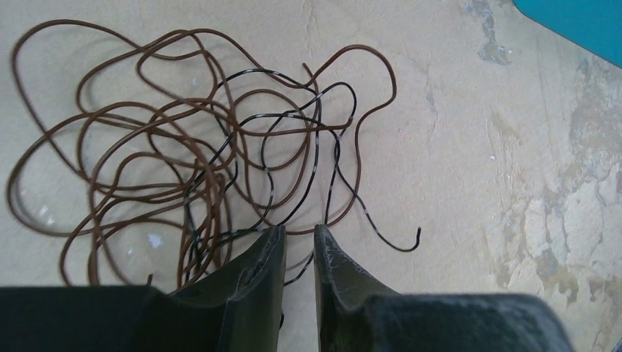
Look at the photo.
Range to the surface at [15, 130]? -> 133 millimetres
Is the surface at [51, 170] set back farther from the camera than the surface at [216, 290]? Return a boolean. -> True
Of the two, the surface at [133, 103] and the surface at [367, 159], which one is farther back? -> The surface at [367, 159]
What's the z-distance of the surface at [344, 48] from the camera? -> 198 millimetres
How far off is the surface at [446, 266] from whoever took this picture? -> 199 millimetres
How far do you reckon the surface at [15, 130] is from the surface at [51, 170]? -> 22 millimetres
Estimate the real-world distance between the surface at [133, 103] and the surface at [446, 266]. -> 199 millimetres
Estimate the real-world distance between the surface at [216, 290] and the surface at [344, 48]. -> 170 millimetres
